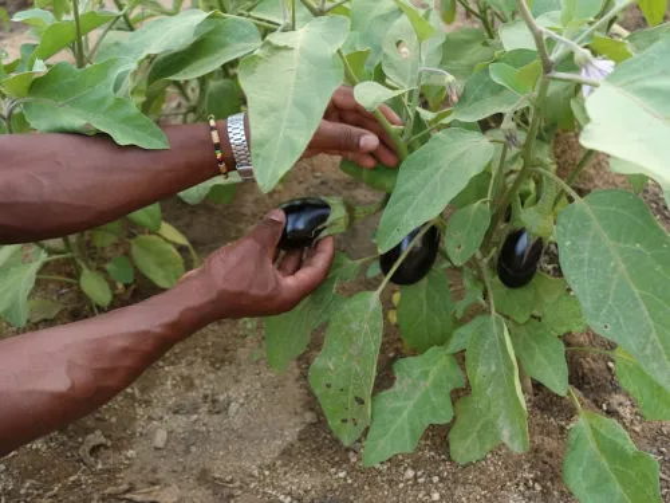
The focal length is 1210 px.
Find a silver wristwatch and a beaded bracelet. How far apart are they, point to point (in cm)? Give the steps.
Silver wristwatch: at (240, 146), depth: about 118.3 cm
Beaded bracelet: at (217, 146), depth: about 118.4 cm
Difference across the image: about 2.2 cm
Depth difference = 118.4 - 118.3 = 0.1 cm
Distance = sqrt(difference across the image^2 + depth difference^2) = sqrt(2.2^2 + 0.1^2) = 2.2 cm
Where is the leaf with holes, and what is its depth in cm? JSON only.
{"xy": [349, 365], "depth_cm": 118.0}
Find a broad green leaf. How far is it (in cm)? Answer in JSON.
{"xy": [290, 93], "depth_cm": 96.1}
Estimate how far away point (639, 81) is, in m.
0.904
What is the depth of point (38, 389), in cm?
105.4
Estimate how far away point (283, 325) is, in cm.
124.9
